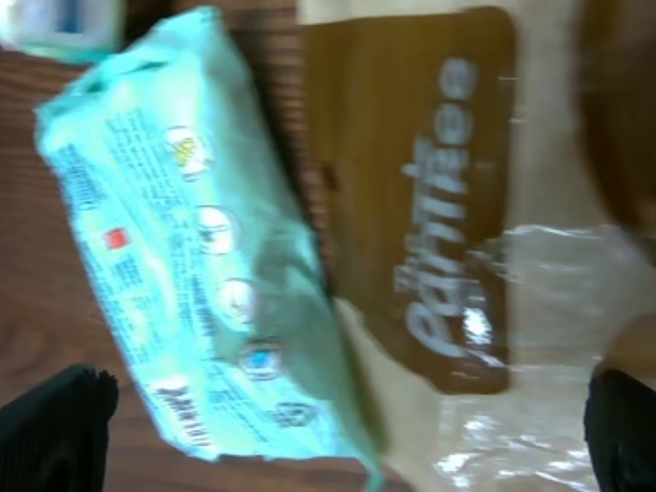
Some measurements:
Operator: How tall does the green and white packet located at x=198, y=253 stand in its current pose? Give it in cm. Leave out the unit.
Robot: 2.8
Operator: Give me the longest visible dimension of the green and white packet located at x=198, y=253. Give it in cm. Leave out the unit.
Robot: 11.2
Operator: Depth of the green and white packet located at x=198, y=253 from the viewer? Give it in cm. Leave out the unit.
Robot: 14.4
